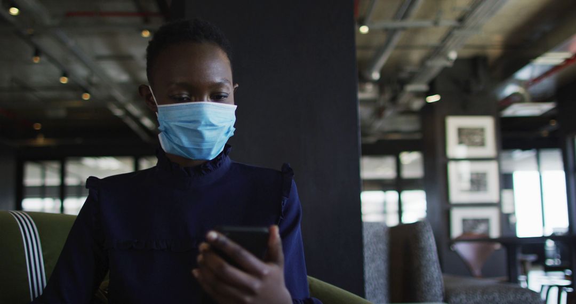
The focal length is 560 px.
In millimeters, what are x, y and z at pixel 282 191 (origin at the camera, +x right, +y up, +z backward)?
(-11, -88, -1242)

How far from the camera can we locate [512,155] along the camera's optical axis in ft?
53.3

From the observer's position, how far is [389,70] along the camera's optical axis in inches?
362

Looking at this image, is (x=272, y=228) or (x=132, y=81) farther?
(x=132, y=81)

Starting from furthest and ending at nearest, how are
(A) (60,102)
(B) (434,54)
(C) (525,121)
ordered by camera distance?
(C) (525,121)
(A) (60,102)
(B) (434,54)

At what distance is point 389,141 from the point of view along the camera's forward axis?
1451 cm

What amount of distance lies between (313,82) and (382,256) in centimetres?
95

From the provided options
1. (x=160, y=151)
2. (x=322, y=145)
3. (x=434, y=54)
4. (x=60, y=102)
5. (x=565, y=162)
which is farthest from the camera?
(x=60, y=102)

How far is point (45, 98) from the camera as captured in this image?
1032 centimetres

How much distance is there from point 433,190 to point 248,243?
26.8 ft

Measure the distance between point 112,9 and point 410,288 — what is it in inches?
199

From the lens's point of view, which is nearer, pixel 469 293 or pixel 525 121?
pixel 469 293

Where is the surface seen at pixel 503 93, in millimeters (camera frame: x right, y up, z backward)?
(3501, 959, -9078)

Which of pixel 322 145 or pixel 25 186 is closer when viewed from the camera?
pixel 322 145

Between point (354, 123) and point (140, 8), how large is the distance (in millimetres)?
4675

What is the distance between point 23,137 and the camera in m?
13.1

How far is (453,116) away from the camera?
8.49 metres

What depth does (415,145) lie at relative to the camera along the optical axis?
1460cm

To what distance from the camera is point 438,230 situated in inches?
334

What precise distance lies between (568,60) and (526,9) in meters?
1.70

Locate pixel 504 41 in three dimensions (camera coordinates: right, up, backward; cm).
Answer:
(304, 155, -784)

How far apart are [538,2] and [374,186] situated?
30.3ft

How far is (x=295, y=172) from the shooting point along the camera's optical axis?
7.07 feet
